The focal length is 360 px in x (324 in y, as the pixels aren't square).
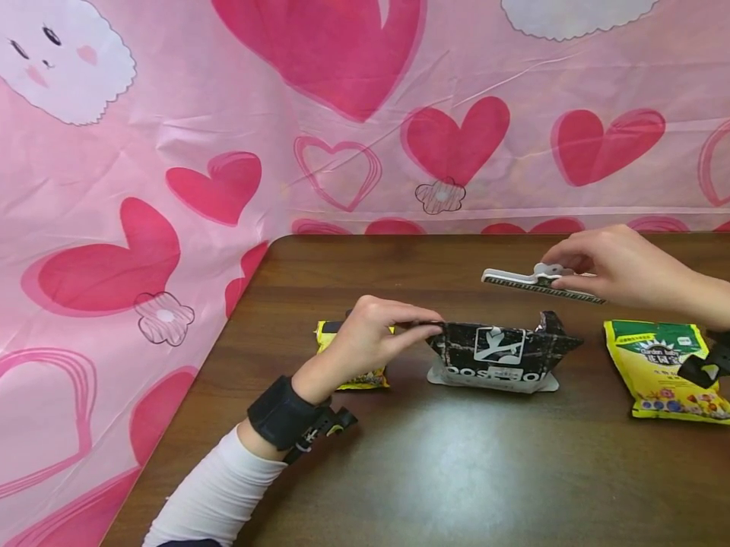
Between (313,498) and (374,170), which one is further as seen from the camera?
(374,170)

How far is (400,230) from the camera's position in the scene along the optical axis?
69.4cm

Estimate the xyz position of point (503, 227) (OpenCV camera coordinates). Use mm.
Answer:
(269, -99, 659)

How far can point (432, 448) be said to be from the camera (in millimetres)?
419

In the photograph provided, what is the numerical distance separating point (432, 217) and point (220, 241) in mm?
352

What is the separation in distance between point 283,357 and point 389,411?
193mm

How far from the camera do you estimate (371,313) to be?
1.147ft

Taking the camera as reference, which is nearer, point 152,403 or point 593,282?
point 593,282

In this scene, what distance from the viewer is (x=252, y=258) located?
0.717m

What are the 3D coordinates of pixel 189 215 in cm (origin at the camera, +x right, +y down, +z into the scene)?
(-23.5, -8.7, 52.3)

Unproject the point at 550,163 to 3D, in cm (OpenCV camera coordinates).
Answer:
(29.1, -19.2, 52.4)

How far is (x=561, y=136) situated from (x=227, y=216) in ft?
1.784

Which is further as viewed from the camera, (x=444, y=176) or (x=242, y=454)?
(x=444, y=176)

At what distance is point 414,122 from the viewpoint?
499 mm

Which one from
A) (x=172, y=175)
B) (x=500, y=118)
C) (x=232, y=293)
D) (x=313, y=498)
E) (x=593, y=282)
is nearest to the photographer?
(x=593, y=282)

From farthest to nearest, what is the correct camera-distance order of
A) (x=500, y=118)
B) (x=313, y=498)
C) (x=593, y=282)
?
1. (x=500, y=118)
2. (x=313, y=498)
3. (x=593, y=282)

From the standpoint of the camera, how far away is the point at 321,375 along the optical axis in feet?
1.175

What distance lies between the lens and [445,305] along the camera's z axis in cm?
54.9

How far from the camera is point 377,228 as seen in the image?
0.703 meters

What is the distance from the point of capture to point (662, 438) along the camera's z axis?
1.201 ft

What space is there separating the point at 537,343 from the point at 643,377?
0.178 meters

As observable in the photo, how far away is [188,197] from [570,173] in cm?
59.2

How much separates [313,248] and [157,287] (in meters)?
0.294
